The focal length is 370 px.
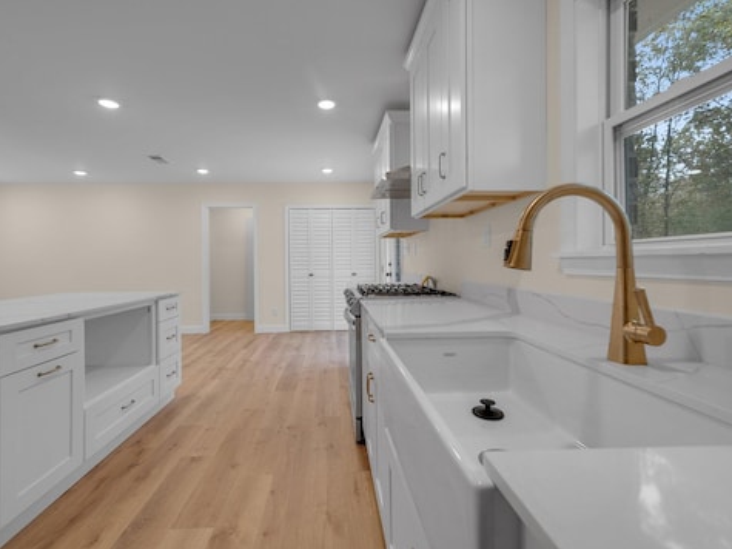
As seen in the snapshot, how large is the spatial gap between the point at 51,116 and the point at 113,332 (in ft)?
6.95

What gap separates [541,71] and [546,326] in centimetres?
95

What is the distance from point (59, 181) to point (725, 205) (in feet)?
23.4

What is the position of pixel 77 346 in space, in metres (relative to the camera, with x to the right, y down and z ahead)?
(-1.39, 0.34, 1.69)

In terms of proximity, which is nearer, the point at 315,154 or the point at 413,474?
the point at 413,474

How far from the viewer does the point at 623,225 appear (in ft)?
2.73

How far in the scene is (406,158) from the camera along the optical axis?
306 centimetres

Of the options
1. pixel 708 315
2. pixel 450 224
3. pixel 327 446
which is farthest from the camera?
pixel 450 224

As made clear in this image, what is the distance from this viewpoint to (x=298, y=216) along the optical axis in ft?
18.9

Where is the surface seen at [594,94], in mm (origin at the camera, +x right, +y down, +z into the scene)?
(756, -603, 1315)

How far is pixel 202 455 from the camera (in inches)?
79.0

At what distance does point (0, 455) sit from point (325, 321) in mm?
4603

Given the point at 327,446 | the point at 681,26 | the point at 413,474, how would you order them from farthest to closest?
1. the point at 327,446
2. the point at 681,26
3. the point at 413,474

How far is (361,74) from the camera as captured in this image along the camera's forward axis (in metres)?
2.59

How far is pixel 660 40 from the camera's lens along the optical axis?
1.16 m

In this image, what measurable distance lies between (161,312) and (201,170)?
3017 mm

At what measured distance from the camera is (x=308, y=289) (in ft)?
19.0

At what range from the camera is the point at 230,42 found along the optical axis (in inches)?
84.5

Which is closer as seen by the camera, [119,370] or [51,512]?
[51,512]

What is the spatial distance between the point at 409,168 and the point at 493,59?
0.96 m

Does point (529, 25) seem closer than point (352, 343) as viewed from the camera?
Yes

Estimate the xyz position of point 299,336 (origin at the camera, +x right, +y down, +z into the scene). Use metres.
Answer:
(-0.99, 0.91, 5.37)

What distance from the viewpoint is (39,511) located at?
1.49 m
